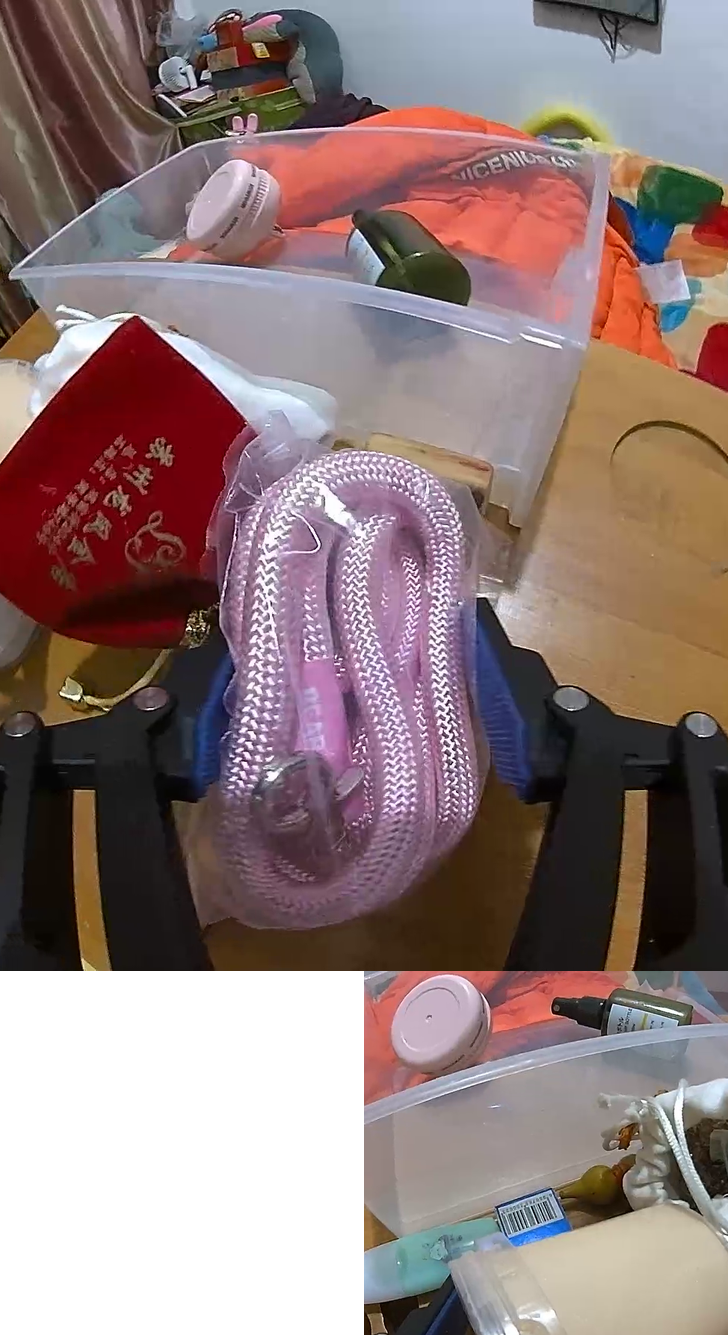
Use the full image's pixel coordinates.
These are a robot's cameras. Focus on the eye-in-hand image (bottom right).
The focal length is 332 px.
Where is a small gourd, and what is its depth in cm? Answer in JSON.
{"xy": [596, 1187], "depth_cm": 13.8}
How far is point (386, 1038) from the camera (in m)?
0.172
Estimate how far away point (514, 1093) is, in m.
0.091
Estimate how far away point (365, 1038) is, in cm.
14.0
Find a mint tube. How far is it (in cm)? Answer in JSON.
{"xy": [407, 1262], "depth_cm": 11.0}
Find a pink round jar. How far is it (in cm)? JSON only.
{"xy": [440, 1023], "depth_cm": 15.1}
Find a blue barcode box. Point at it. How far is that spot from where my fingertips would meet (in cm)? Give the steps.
Where the fingertips would meet: at (595, 1270), depth ≈ 13.1 cm
Blue barcode box: at (531, 1216), depth ≈ 13.3 cm
Forward = object depth − fingertip depth = 13.3 − 13.1 = 0.2 cm
Right of the fingertips ≈ -2.6 cm
Down from the fingertips ≈ -2.1 cm
Total distance = √(forward² + right² + down²) = √(0.2² + (-2.6)² + (-2.1)²) = 3.3 cm
